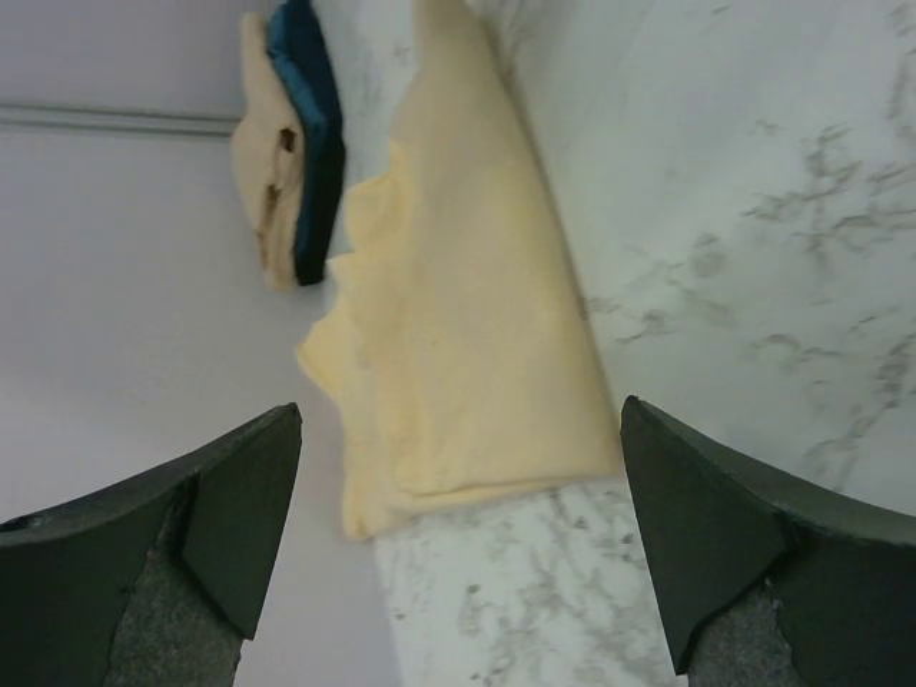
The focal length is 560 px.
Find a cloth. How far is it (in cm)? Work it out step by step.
Position in the image: (268, 142)
Edge pixels: (269, 59), (269, 285)
Apparent size = 285 - 59 = 226 px
Actual size: about 24.8 cm
Depth = focal length * actual size / apparent size = 560 * 24.8 / 226 = 61.5 cm
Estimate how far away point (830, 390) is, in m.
0.135
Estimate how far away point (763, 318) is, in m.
0.150
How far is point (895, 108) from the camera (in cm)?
11.7
